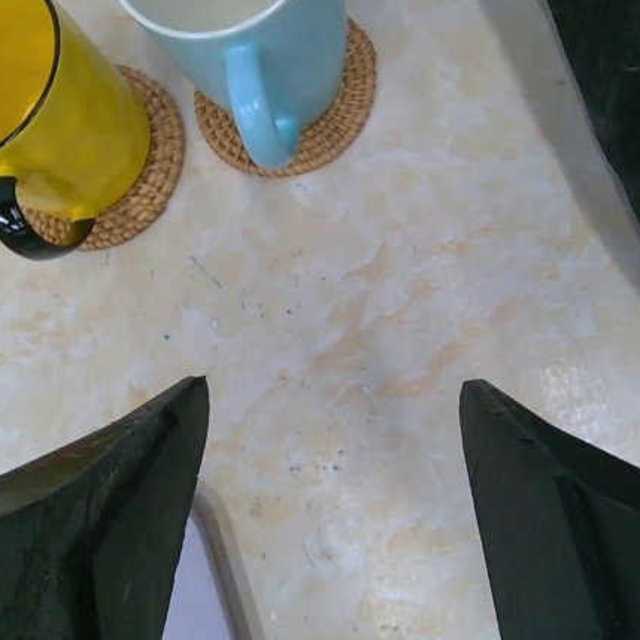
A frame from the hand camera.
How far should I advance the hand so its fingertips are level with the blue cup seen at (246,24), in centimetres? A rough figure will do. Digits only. 12
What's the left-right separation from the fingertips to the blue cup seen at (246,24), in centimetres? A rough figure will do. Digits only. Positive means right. -3
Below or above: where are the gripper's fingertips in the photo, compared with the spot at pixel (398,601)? above
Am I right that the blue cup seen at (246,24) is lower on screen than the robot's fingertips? no
